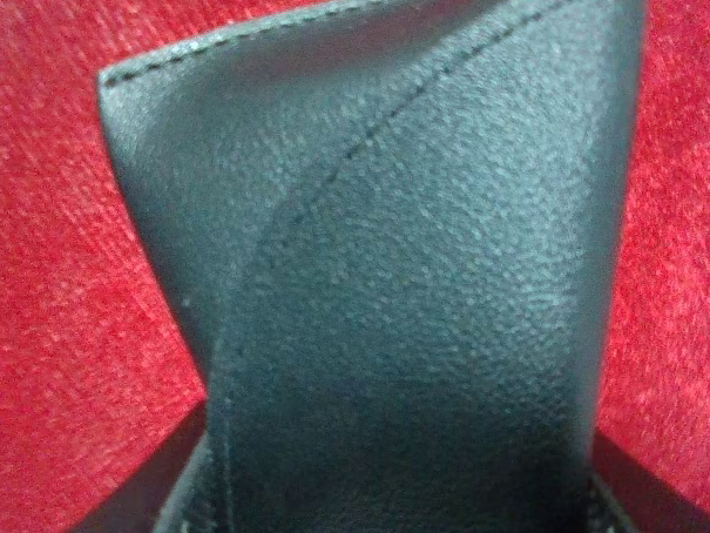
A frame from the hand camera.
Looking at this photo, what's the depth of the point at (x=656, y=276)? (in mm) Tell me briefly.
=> The range from the camera to the point at (x=656, y=276) is 178 millimetres.
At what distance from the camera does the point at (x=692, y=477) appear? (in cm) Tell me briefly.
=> The z-distance from the camera to the point at (x=692, y=477) is 19.5 centimetres.
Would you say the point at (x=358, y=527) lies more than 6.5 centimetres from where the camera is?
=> Yes
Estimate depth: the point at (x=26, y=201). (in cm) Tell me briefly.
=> From where the picture was taken, the point at (x=26, y=201) is about 15.7 centimetres away.
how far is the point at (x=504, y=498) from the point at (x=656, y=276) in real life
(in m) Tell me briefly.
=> The point at (x=504, y=498) lies at a distance from the point at (x=656, y=276) of about 0.113 metres.
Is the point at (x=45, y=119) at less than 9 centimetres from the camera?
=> No
